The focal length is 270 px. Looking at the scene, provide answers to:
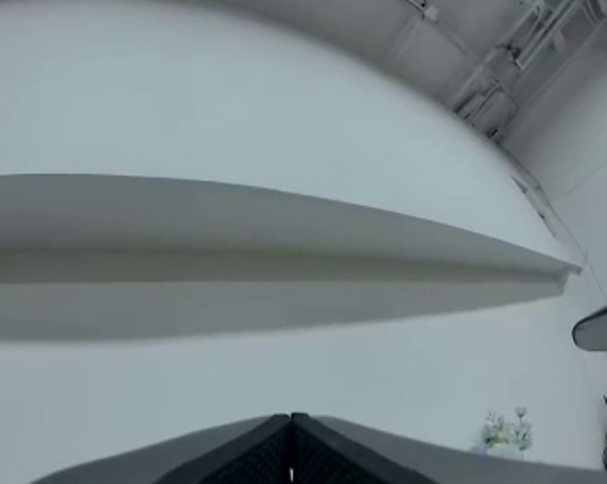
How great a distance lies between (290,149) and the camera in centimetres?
47.0

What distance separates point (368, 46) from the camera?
5.398 feet

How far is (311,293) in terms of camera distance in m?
0.510

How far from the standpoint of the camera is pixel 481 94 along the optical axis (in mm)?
2090

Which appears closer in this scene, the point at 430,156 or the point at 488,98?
the point at 430,156

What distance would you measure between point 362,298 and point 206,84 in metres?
0.564

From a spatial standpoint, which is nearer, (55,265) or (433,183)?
(55,265)

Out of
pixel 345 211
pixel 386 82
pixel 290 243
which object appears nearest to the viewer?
pixel 345 211

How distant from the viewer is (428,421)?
0.443 metres

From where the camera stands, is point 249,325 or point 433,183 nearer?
point 249,325

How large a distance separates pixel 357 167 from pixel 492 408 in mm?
692

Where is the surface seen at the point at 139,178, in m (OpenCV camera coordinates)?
(-0.199, -0.085, 0.297)

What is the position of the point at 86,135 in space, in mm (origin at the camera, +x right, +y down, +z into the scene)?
(-292, -158, 298)

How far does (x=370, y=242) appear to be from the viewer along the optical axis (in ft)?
1.877

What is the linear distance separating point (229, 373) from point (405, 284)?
1.601 feet

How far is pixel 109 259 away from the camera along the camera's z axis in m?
0.370

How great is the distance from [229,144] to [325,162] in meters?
0.178

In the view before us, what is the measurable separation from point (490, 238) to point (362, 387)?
0.590 m

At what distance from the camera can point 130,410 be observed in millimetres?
262

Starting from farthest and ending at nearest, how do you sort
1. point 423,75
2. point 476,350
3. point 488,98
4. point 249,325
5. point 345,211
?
1. point 488,98
2. point 423,75
3. point 476,350
4. point 345,211
5. point 249,325

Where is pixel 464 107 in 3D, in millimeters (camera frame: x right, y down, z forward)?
(1442, -1249, 2182)

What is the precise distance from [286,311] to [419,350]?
1.076ft

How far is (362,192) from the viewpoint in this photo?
0.487 meters
